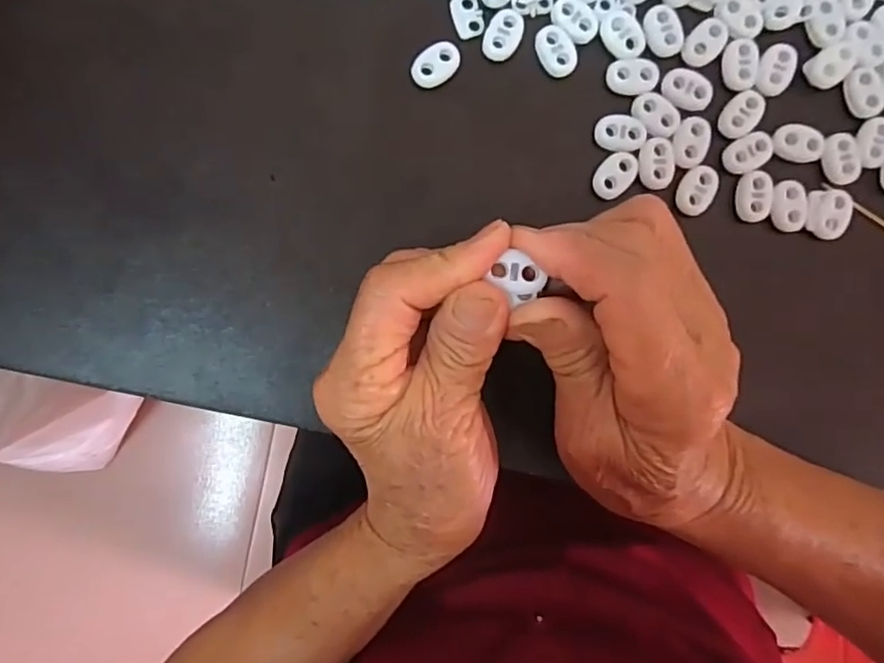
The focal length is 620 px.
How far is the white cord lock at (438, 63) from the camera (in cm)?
27.6
